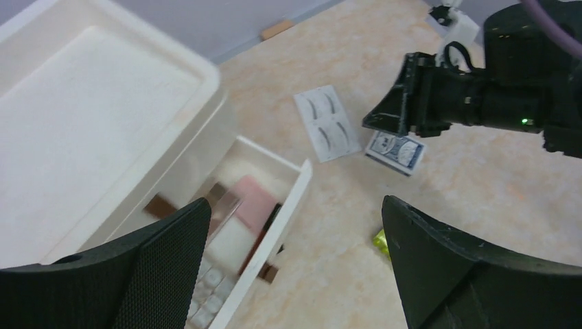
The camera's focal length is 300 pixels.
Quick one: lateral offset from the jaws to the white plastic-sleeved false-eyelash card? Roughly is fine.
2 inches to the right
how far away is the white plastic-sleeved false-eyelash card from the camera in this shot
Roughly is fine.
roughly 22 inches
